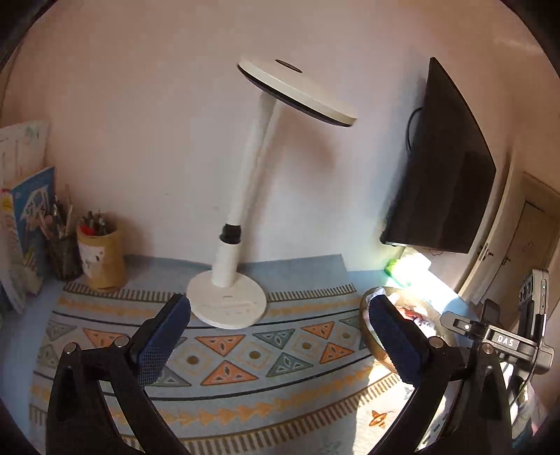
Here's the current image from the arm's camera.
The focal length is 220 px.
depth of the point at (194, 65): 0.269 metres
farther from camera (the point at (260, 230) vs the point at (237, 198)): the point at (260, 230)
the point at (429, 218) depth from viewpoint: 0.533 metres
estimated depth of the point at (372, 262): 0.682 metres
